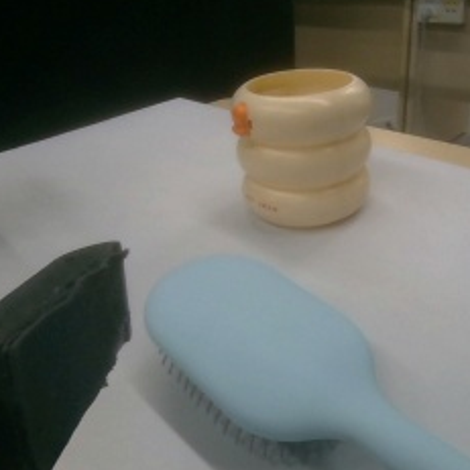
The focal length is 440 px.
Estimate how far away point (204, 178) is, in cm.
43.6
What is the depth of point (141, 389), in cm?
22.1
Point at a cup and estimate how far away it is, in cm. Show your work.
Pixel: (304, 151)
Endpoints: (239, 148), (369, 148)
Span in the image = 369 − 239 = 130 px
True span ≈ 9.5 cm
Depth = focal length × true span / span in the image = 440 × 9.5 / 130 = 32.2 cm
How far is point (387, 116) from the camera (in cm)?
230.5
